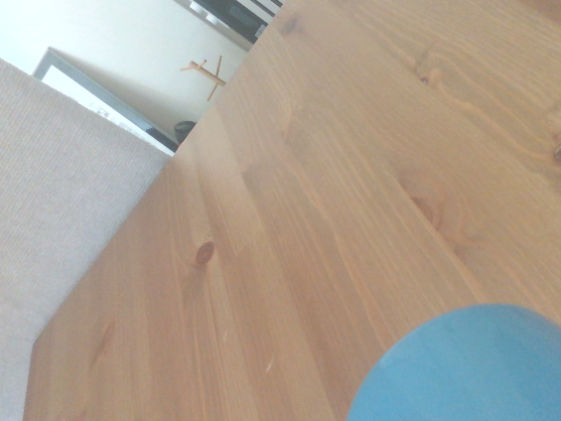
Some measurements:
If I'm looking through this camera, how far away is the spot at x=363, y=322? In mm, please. 296 millimeters
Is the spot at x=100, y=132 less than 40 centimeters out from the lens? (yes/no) No
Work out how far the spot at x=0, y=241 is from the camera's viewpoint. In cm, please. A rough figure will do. 64 centimeters
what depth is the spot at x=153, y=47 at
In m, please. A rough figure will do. 1.94 meters
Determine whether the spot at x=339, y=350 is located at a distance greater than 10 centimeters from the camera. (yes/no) Yes
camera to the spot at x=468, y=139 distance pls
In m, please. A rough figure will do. 0.30 meters
